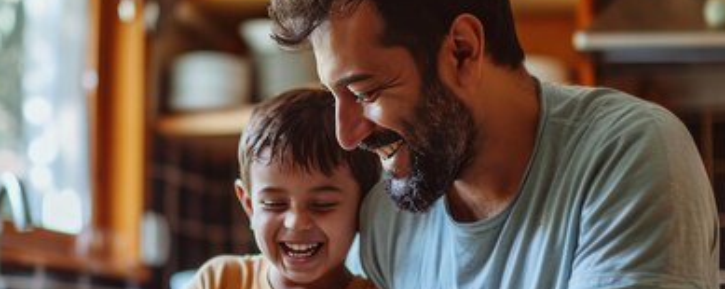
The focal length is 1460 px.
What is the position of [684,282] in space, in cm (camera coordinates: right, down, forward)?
(30, 13, 135)

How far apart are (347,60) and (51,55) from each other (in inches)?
65.0

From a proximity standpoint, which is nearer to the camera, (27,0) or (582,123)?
(582,123)

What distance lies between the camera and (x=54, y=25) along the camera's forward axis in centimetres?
302

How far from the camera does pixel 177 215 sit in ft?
11.1

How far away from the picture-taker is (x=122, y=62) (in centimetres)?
322

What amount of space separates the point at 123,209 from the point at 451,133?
174 centimetres

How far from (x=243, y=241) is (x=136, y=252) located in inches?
19.5

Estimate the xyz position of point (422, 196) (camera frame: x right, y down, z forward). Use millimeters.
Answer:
(62, 55, 1532)

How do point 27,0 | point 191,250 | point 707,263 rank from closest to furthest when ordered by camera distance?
1. point 707,263
2. point 27,0
3. point 191,250

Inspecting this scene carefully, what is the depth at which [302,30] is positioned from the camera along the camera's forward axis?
153 cm

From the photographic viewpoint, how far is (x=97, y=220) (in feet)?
10.2

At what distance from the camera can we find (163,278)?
3318 millimetres

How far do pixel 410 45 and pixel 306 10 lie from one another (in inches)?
4.5

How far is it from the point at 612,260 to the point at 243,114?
184 centimetres

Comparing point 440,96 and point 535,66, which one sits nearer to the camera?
point 440,96

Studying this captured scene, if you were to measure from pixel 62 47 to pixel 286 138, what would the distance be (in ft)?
5.05

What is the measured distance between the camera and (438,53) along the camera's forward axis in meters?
1.53

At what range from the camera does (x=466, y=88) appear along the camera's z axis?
1.54 metres

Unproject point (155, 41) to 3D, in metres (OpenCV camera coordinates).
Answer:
(-0.46, -0.23, 3.24)

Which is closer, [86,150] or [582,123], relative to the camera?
[582,123]

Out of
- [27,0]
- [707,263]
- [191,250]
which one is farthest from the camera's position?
[191,250]

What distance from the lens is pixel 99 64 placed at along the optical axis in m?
3.16
